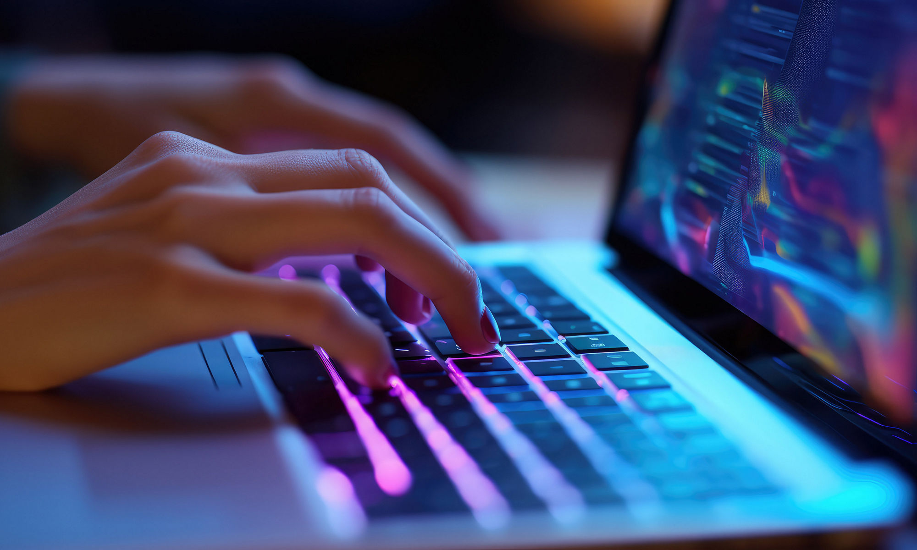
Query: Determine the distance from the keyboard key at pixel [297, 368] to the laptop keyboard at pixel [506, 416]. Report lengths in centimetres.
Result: 5.3 centimeters
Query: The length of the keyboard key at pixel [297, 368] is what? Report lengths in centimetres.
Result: 1.6 centimeters
